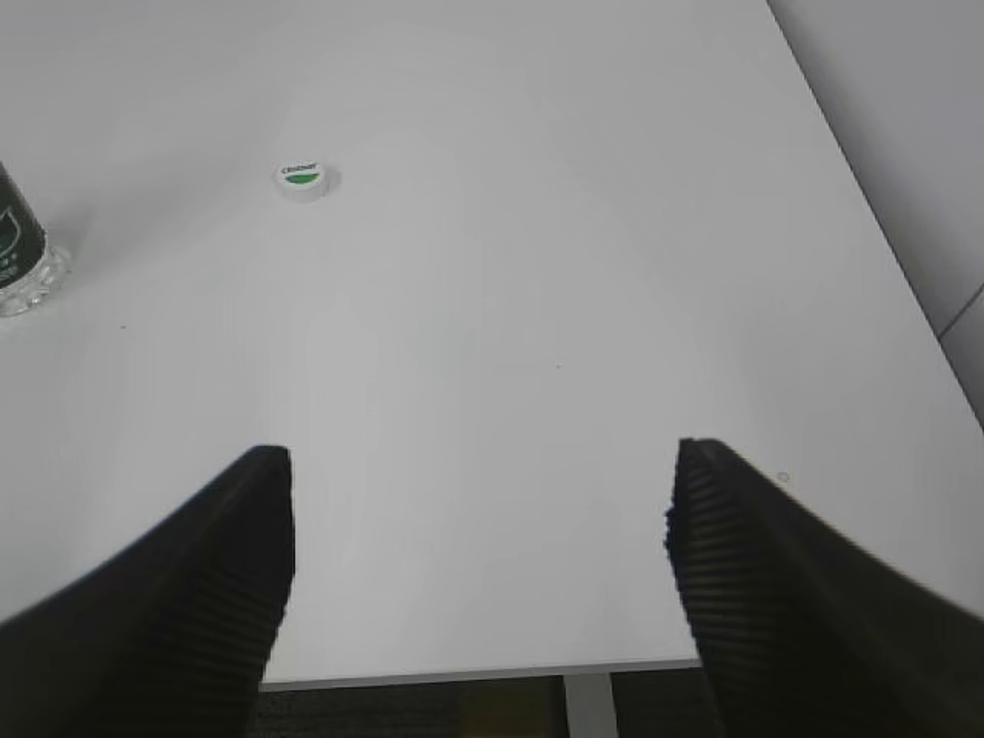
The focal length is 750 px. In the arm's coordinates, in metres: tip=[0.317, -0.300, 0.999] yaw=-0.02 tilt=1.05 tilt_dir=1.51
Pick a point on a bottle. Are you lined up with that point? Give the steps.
Bottle: pixel (33, 265)
Spot straight below the gripper: below the image
Offset right in the image ~ -0.226 m
Offset up in the image ~ 0.228 m
Image right, in the arm's axes = (cos(yaw), sin(yaw)) = (cos(-0.02), sin(-0.02)) = (1.000, -0.020)
Image up, in the arm's axes = (-sin(yaw), cos(yaw)) = (0.020, 1.000)
Move = offset right * image right + offset up * image up = -0.226 * (1.000, -0.020) + 0.228 * (0.020, 1.000) = (-0.221, 0.233) m
Goal = tip + move = (0.317, -0.300) + (-0.221, 0.233) = (0.096, -0.067) m
Length of the move = sqrt((-0.221)**2 + 0.233**2) = 0.321 m
Lined up (within 0.02 m)? 0.321 >= 0.02, so no
